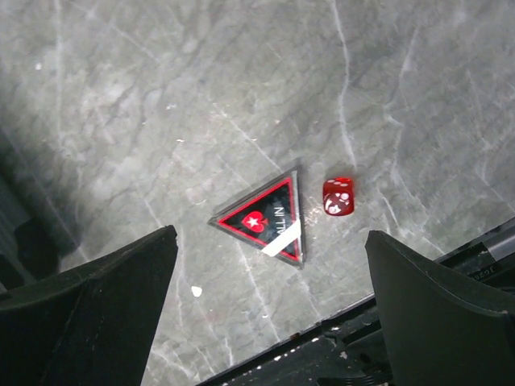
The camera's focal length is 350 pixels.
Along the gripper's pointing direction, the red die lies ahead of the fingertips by 48 millimetres.
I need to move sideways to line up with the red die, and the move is 36 millimetres right.
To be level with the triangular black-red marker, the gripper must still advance 48 millimetres.
